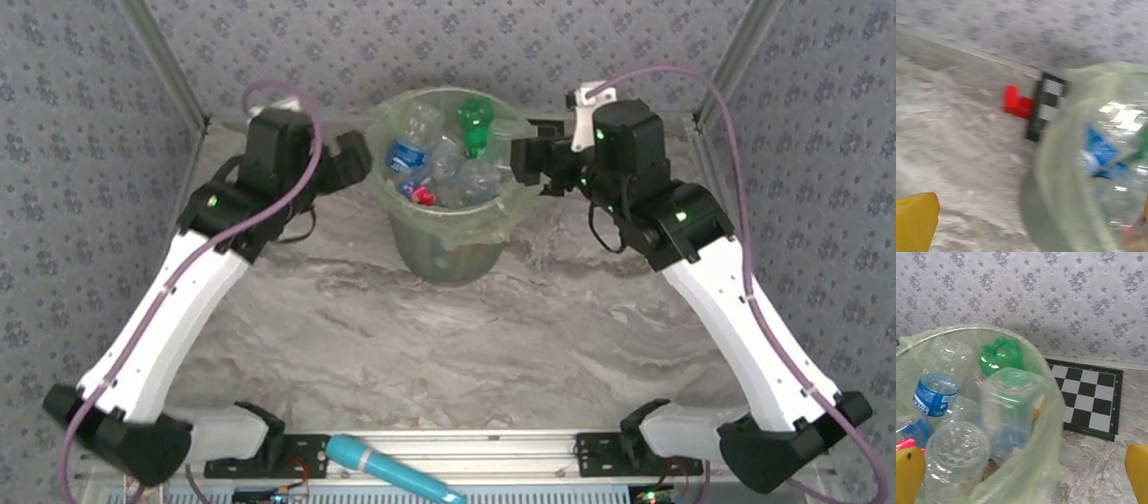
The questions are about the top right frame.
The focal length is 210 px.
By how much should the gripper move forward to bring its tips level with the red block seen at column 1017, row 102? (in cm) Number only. 39.0
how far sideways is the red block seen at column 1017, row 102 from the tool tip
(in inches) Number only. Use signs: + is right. -2.1
